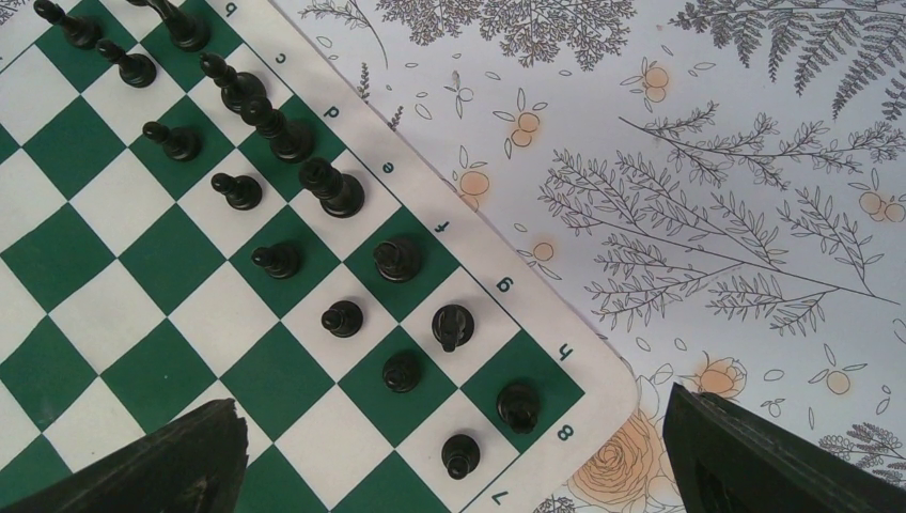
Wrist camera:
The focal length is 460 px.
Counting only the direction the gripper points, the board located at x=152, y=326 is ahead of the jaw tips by 3.8 inches.
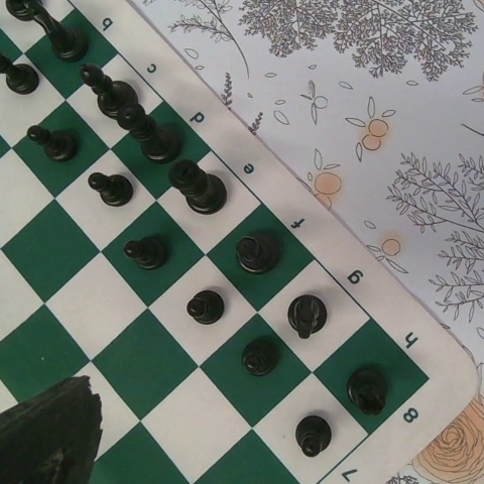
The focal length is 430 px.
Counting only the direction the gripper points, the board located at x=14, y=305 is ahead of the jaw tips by 4.0 inches.
